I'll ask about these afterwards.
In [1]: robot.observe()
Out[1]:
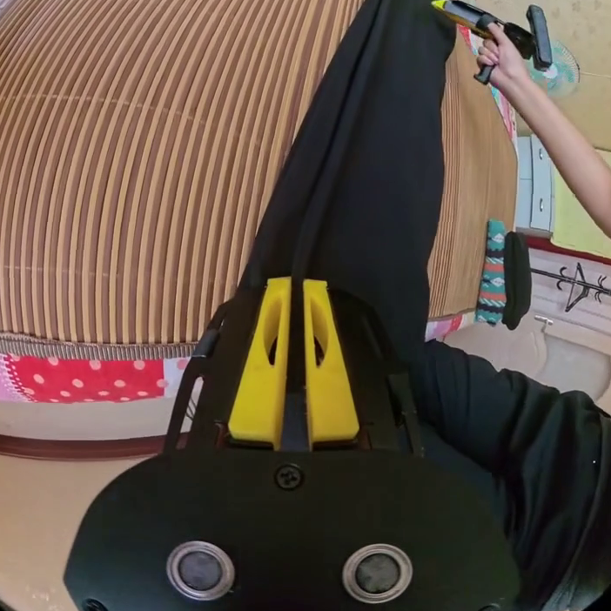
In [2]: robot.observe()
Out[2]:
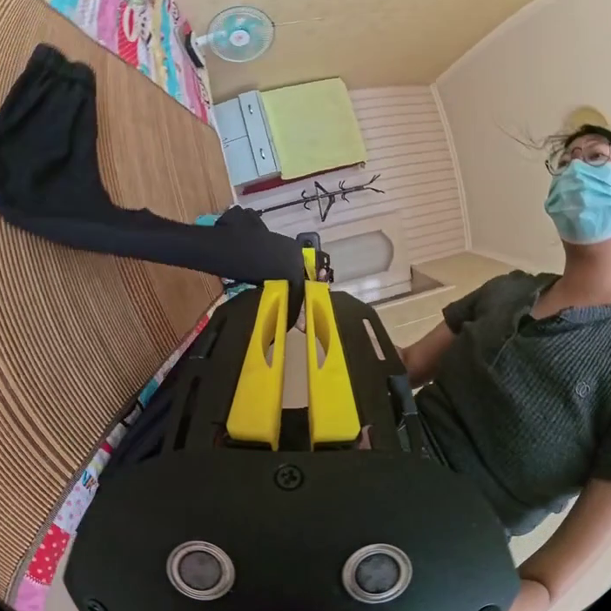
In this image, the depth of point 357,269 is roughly 2978 millimetres.
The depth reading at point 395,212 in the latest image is 2741 millimetres.
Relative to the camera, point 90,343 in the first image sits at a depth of 152 millimetres.
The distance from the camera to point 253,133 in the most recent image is 1881 millimetres.
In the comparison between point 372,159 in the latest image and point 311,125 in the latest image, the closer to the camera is point 311,125 in the latest image.
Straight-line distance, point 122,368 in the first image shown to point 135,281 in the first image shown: 82 millimetres.
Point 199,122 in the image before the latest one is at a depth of 147 millimetres.
